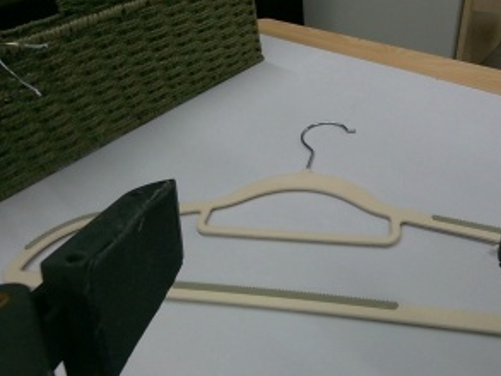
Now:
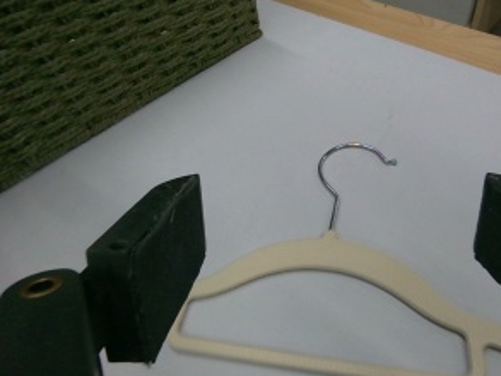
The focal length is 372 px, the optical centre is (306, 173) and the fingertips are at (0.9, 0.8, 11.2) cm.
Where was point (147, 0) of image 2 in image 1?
[184, 31]
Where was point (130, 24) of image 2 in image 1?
[172, 46]
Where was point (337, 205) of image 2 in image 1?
[313, 155]
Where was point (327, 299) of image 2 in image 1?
[303, 205]
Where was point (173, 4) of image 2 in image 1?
[201, 33]
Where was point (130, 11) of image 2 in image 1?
[173, 37]
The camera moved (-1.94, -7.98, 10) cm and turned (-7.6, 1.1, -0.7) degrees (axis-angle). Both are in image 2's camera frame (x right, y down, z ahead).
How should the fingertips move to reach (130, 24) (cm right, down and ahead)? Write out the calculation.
Same point in image 1: (172, 46)
Lens distortion: small
Corrected for the turn = (172, 46) rotated by (7.6, -1.1, 0.7) degrees = (158, -15)
Parallax in y = -15 - 24 = -39 px
Pixels from centre = -15 - 173 = -188 px
Depth = (focal length * move down - pixels from centre * move ahead) / parallax = (372 * (-7.98) - (-188) * 10) / (-39) = (-2968.56 - (-1880)) / (-39) = -1088.56 / (-39) = 27.9 cm
Right of the camera: about -13.3 cm
Down from the camera: about -11.3 cm
Offset = (right, down, depth) - fingertips = (-13.3, -11.3, 27.9) - (0.9, 0.8, 11.2) = (-14.2, -12.1, 16.7) cm
Is that point where the fingertips would close? no
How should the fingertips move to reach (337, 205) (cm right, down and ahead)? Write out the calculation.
Same point in image 1: (313, 155)
Lens distortion: small
Corrected for the turn = (313, 155) rotated by (7.6, -1.1, 0.7) degrees = (306, 105)
Parallax in y = 105 - 205 = -100 px
Pixels from centre = 105 - 173 = -68 px
Depth = (focal length * move down - pixels from centre * move ahead) / parallax = (372 * (-7.98) - (-68) * 10) / (-100) = (-2968.56 - (-680)) / (-100) = -2288.56 / (-100) = 22.9 cm
Right of the camera = (x - centre x) * depth / focal length = (337 - 306) * 22.9 / 372 = 1.9 cm
Down from the camera = (y - centre y) * depth / focal length = (205 - 173) * 22.9 / 372 = 2.0 cm
Offset = (right, down, depth) - fingertips = (1.9, 2.0, 22.9) - (0.9, 0.8, 11.2) = (1.0, 1.2, 11.7) cm
Is that point where the fingertips would close? no
